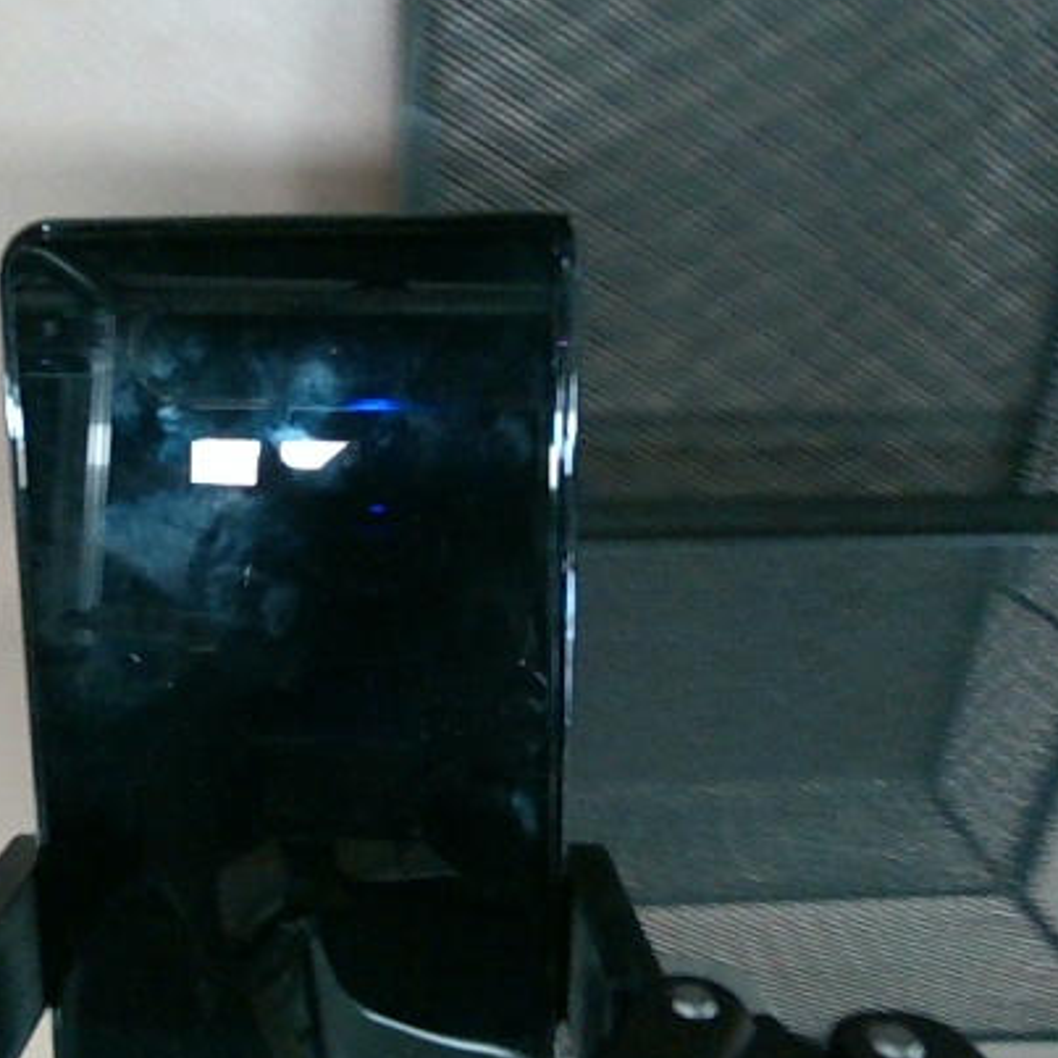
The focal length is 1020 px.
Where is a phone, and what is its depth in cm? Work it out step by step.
Location: (292, 431)
Edges: (31, 678), (566, 673)
Apparent size = √((566 − 31)² + (678 − 673)²) = 535 px
Physical size ≈ 7.1 cm
Distance = focal length × physical size / apparent size = 1020 × 7.1 / 535 = 13.5 cm
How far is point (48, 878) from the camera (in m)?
0.142
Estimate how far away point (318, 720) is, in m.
0.136
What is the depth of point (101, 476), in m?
0.130
